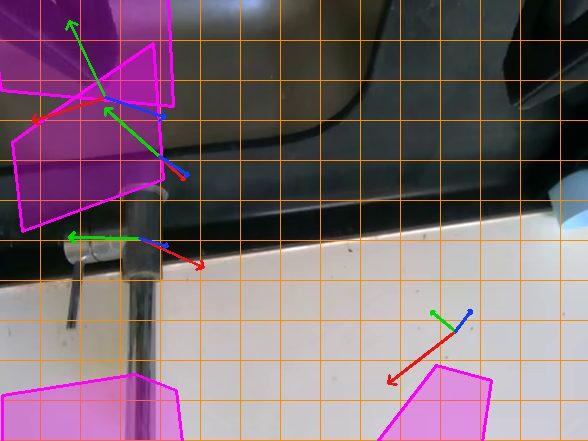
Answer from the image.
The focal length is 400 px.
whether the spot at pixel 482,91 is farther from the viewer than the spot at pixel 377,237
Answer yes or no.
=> No.
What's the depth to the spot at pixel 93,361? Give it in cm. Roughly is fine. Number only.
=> 44
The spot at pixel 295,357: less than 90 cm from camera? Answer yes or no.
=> Yes.
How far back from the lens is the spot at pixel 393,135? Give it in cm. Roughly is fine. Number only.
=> 39
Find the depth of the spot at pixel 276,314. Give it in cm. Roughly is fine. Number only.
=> 46
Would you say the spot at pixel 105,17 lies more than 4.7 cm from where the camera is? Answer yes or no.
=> Yes.
